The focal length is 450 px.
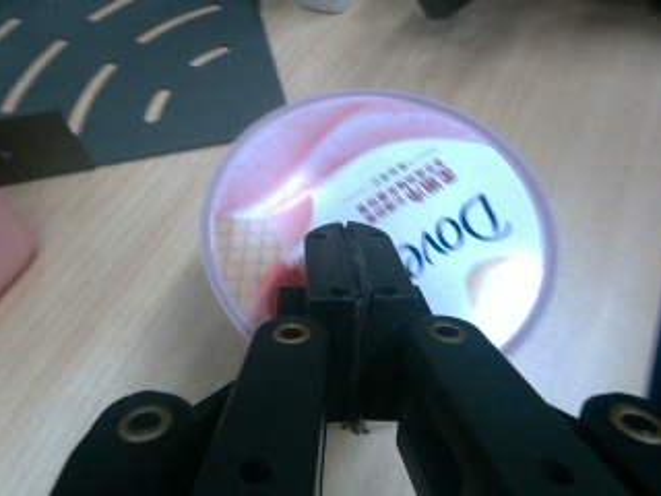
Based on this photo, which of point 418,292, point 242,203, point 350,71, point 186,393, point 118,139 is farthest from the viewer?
point 350,71

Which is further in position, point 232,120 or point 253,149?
point 232,120

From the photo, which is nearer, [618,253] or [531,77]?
[618,253]

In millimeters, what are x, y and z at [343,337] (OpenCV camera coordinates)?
(2, 16, 83)

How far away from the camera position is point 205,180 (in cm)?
21.3

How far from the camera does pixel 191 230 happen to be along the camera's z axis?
0.655 feet

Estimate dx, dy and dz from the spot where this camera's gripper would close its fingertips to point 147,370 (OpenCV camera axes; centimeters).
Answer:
(-7.3, 4.0, 5.5)

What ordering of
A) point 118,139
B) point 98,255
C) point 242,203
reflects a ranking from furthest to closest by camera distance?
point 118,139 > point 98,255 > point 242,203

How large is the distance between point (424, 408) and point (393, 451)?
3.91 inches

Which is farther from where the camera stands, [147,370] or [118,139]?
[118,139]

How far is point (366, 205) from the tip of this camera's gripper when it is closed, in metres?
0.02

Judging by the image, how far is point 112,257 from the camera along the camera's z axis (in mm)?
192

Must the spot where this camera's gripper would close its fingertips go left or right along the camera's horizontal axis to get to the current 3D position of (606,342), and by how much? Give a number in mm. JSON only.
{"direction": "right", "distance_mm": 106}

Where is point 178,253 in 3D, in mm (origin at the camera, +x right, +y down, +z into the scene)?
(-67, 2, 194)

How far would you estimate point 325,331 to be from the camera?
0.08 metres

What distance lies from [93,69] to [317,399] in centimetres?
25.8

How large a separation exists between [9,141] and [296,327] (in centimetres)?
18.1

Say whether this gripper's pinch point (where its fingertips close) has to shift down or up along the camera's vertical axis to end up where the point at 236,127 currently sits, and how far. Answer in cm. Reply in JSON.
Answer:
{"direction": "up", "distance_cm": 6.9}

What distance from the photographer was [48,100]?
0.766 ft

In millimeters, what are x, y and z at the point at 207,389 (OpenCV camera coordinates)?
(-47, 54, 167)

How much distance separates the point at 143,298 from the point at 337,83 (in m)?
0.15

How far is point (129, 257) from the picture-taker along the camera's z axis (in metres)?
0.19

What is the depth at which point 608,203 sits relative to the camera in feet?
0.70

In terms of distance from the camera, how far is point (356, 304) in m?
0.08

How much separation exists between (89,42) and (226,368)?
0.706 ft

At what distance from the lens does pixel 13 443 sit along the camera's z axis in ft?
0.51

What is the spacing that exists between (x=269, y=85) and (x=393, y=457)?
190mm
